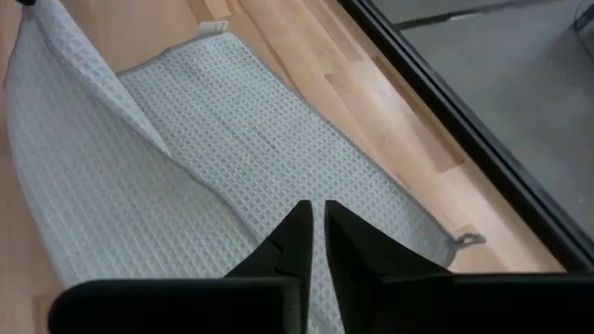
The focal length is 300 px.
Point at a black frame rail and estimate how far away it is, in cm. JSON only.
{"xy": [570, 245], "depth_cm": 27.1}
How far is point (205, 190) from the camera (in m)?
0.266
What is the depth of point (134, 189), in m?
0.257
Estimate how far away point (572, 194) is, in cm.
141.7
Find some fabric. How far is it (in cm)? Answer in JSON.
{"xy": [174, 152], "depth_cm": 28.0}
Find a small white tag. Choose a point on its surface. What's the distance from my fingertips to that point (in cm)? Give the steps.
Where the fingertips would meet: pixel (324, 217), depth: about 10.9 cm
Small white tag: pixel (215, 27), depth: about 37.4 cm
Ahead = object depth - fingertip depth = 37.4 - 10.9 = 26.5 cm
Right of the fingertips: about -10.9 cm
Down from the fingertips: about -19.0 cm
Distance = sqrt(ahead^2 + right^2 + down^2) = sqrt(26.5^2 + (-10.9)^2 + (-19.0)^2) = 34.4 cm
